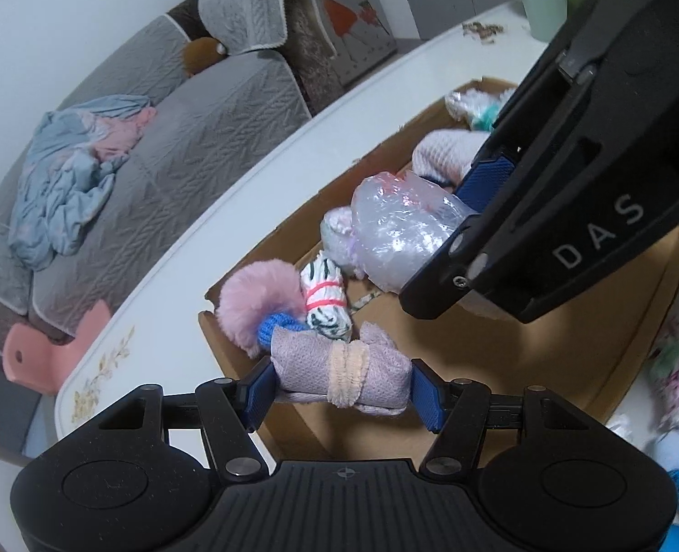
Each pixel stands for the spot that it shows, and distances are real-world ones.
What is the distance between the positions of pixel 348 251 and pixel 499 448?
149 mm

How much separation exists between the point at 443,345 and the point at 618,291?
126mm

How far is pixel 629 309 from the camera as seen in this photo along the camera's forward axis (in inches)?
6.02

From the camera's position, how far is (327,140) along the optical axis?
367 mm

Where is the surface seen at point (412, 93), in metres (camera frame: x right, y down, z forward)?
(0.089, -0.225, 0.363)

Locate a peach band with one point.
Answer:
(342, 373)

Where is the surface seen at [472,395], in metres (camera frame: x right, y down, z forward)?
(0.039, 0.034, 0.088)

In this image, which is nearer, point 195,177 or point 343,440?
point 343,440

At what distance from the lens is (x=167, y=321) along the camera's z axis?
1.018 feet

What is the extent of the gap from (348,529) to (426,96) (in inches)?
16.14

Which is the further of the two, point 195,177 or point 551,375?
point 195,177

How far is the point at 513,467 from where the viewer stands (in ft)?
0.175

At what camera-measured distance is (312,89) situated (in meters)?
1.038

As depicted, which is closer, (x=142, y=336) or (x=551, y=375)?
(x=551, y=375)

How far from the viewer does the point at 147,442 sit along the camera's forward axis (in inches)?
2.36

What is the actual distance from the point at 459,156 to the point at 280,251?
14.5cm

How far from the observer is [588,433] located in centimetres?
5.8

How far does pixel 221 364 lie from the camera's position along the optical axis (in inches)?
7.57
